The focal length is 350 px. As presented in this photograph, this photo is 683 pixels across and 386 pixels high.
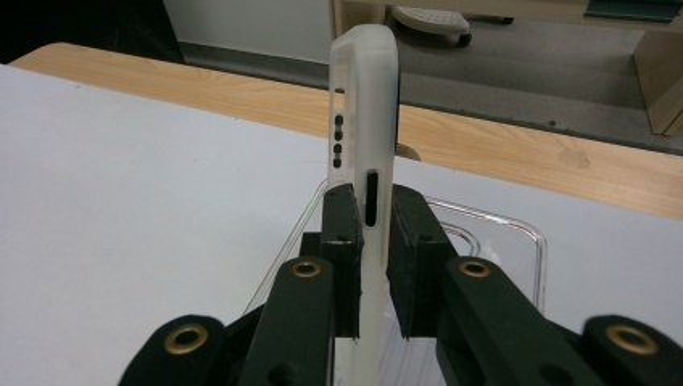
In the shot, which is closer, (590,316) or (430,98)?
(590,316)

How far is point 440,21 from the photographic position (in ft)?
5.133

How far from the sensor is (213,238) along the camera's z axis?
0.785 feet

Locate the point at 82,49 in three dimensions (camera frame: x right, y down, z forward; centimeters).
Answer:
(-36.5, -20.4, 49.2)

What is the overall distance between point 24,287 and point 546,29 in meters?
2.109

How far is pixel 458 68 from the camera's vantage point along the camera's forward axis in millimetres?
1522

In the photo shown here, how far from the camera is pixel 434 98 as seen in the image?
1383 mm

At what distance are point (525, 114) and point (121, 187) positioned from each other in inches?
53.40

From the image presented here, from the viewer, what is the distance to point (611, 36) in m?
1.637

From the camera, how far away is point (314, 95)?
0.381 meters

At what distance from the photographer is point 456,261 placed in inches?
2.87

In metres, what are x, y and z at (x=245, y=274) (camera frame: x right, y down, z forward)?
(-0.060, 0.051, 0.220)

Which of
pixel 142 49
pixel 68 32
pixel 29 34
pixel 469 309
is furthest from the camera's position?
pixel 142 49

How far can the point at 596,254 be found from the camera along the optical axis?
0.701ft

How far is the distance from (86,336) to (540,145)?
1.193 feet

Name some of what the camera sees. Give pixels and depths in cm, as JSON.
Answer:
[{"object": "rack", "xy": [516, 234], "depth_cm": 22.7}, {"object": "case", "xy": [366, 103], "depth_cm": 8.0}]

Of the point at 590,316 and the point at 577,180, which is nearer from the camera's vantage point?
the point at 590,316

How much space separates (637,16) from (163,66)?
1.221 metres
